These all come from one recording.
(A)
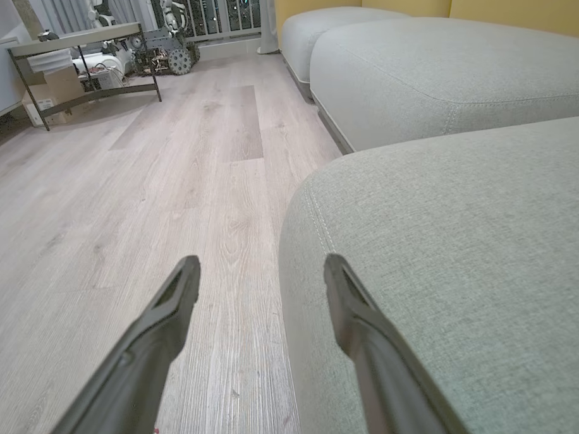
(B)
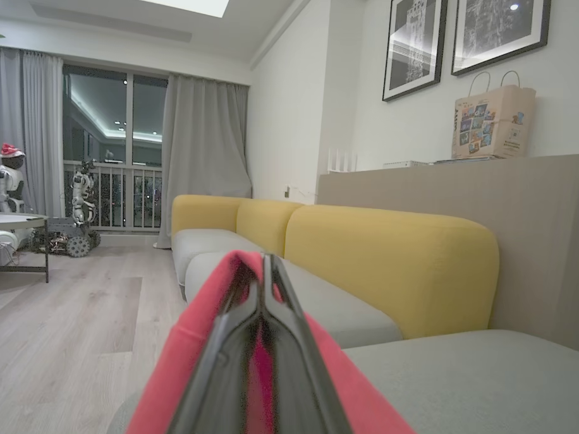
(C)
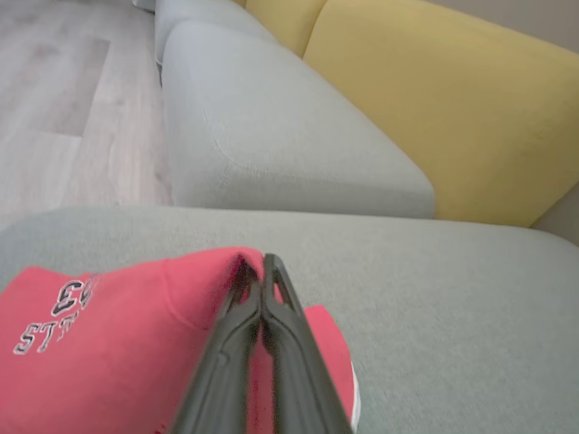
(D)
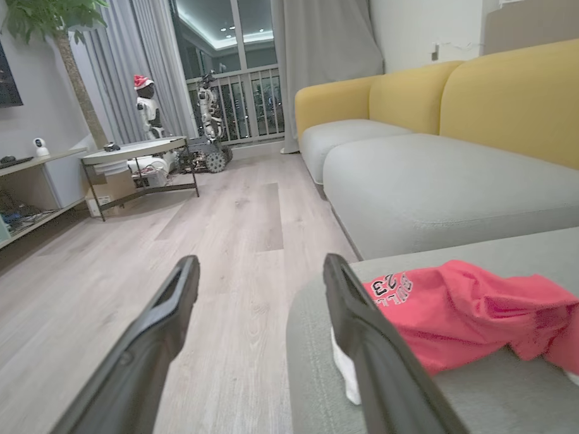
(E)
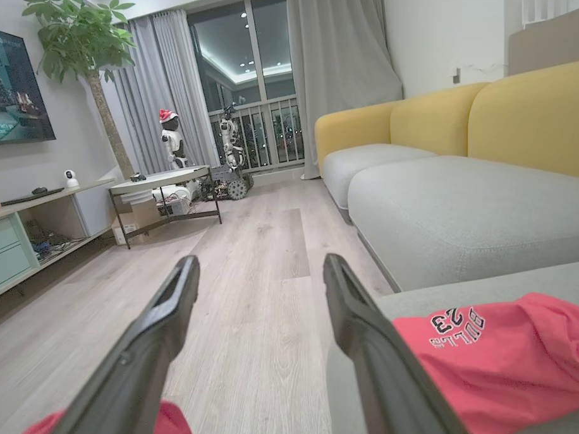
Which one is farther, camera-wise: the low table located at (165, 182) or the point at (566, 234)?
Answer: The low table located at (165, 182), I'd say.
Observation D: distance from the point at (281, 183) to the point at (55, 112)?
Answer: My estimate is 202.1 cm.
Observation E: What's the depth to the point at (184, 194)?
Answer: Looks like 314.8 cm.
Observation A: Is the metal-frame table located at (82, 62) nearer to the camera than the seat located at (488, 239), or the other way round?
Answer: the seat
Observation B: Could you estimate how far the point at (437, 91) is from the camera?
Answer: Roughly 175.1 cm.
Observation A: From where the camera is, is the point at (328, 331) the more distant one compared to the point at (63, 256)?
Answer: No.
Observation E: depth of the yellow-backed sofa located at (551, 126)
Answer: Its depth is about 111.9 cm.
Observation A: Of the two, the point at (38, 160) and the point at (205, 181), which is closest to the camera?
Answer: the point at (205, 181)
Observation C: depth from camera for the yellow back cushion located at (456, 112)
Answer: 78.2 cm or so.
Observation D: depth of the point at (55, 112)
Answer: 246.5 cm, roughly.
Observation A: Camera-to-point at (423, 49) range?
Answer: Depth: 80.7 cm.
